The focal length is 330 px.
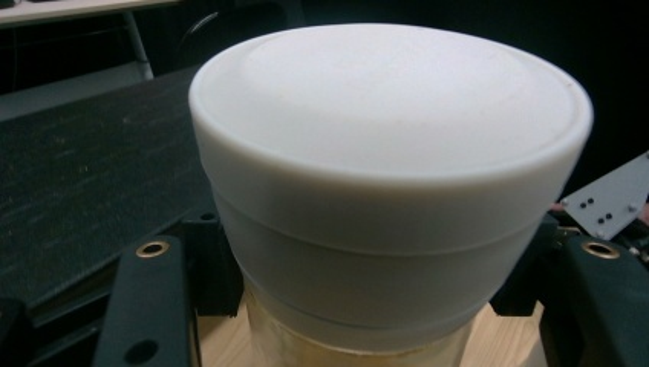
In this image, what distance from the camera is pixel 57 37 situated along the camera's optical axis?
1424 mm

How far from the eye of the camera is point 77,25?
144.9 centimetres

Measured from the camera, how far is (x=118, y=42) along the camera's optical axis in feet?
5.186

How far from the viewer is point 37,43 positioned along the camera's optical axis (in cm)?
139.1

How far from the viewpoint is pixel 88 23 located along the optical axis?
1.470 metres

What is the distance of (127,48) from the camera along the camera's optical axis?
5.304 feet

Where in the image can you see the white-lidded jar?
[383,167]

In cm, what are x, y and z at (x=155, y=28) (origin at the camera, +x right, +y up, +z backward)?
(-82.7, 76.1, -161.0)

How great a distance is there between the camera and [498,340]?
29.3 centimetres

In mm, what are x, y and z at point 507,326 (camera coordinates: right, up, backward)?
(168, -131, -303)

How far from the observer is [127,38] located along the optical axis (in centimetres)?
160.0
